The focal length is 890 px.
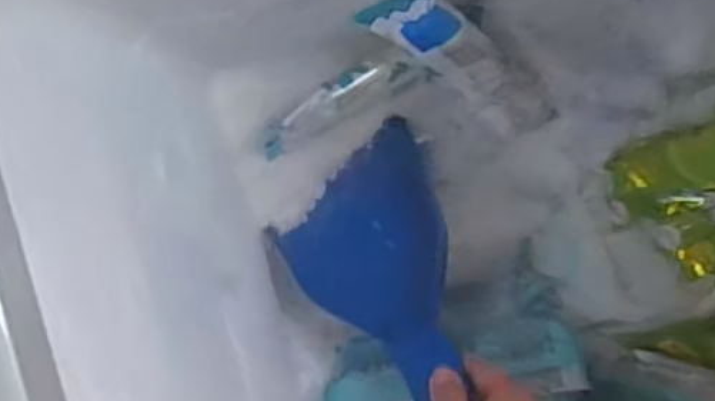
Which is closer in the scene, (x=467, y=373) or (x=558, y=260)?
(x=467, y=373)

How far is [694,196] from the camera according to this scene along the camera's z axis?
0.60 metres

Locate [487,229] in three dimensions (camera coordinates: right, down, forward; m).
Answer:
(0.092, 0.020, 0.633)

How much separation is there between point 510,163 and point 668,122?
4.24 inches

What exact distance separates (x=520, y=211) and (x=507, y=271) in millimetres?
43

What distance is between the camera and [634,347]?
24.27 inches

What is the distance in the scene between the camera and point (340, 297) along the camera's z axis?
2.010 feet

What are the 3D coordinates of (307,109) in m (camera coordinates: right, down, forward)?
(-0.033, -0.060, 0.587)

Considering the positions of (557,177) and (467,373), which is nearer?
(467,373)

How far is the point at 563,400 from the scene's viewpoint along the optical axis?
0.55 m

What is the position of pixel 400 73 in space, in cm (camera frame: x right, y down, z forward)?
(2.9, -8.5, 60.5)

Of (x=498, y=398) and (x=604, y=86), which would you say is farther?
(x=604, y=86)

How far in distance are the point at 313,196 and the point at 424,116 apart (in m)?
0.10

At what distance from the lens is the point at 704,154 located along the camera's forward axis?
596 millimetres

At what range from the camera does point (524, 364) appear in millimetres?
579

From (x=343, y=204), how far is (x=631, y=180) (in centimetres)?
19.7

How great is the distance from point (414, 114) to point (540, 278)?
0.476 feet

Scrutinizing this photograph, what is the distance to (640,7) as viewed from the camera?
2.034 feet

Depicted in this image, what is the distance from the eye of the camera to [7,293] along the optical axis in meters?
0.24

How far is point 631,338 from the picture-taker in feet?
2.03

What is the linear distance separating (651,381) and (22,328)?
1.453ft
